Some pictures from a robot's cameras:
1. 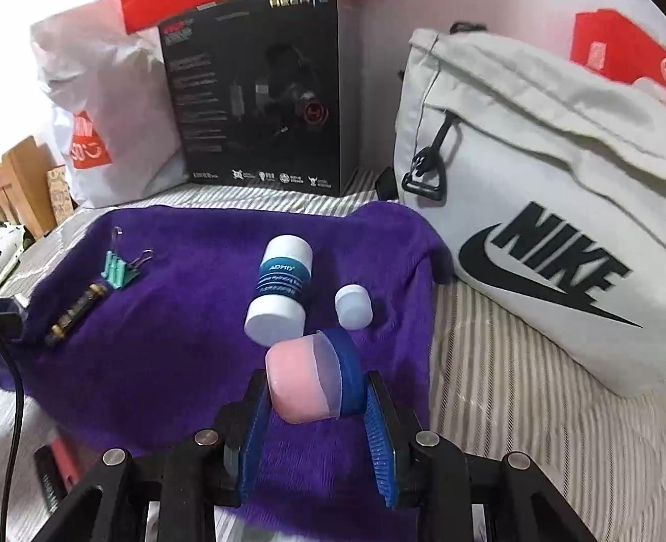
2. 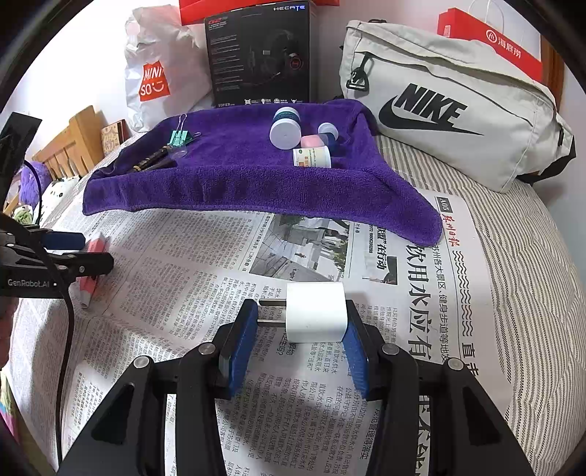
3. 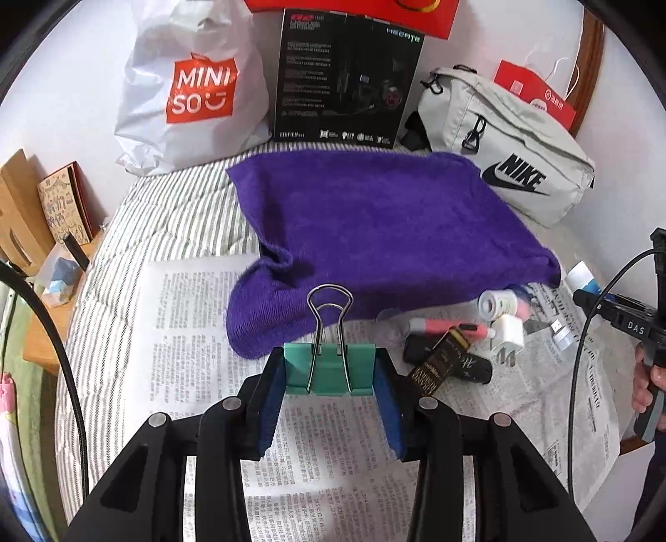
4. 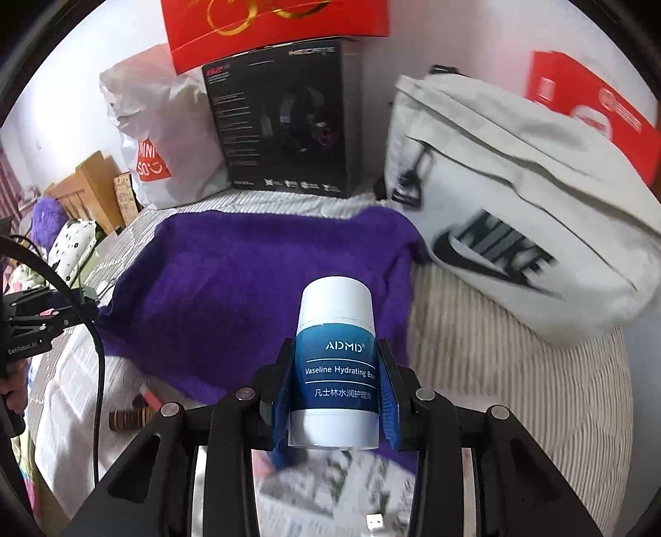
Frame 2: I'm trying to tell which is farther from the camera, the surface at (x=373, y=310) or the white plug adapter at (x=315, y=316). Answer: the surface at (x=373, y=310)
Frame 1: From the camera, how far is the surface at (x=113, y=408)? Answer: 15.5 centimeters
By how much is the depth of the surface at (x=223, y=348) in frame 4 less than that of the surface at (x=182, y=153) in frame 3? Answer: 5.1 centimeters
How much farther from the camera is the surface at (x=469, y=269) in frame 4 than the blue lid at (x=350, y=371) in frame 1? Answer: 11.9 centimeters
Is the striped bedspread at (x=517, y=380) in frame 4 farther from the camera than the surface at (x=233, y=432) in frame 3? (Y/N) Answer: Y
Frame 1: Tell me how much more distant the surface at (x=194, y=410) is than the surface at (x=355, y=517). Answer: 4.4 centimeters
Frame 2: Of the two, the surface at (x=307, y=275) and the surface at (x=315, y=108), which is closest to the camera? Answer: the surface at (x=307, y=275)
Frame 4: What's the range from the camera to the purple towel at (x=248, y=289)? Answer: 26.1 centimeters
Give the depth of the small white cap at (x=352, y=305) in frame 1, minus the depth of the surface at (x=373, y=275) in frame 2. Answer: 5.4 centimeters
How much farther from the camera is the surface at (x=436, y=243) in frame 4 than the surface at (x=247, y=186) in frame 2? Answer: 7.7 centimeters
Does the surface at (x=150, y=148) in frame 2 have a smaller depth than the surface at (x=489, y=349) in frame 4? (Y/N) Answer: N
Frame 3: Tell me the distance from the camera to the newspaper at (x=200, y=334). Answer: 17.2 centimeters
